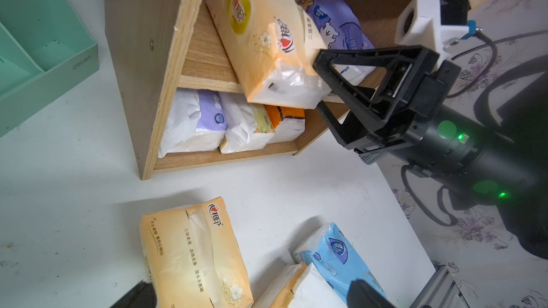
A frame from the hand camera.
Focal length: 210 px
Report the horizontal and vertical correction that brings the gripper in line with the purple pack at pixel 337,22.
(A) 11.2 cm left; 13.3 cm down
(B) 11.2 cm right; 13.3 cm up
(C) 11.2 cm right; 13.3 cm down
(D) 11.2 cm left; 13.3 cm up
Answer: B
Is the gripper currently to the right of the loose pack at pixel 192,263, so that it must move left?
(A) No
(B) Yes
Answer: B
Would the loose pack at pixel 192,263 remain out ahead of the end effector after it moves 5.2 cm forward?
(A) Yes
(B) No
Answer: A
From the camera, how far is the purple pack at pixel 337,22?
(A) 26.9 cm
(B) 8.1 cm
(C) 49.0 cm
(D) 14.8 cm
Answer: A
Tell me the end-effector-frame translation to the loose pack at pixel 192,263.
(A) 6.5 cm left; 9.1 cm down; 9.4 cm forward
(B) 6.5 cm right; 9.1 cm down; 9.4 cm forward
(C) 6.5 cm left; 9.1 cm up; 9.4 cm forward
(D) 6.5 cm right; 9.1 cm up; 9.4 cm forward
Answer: A
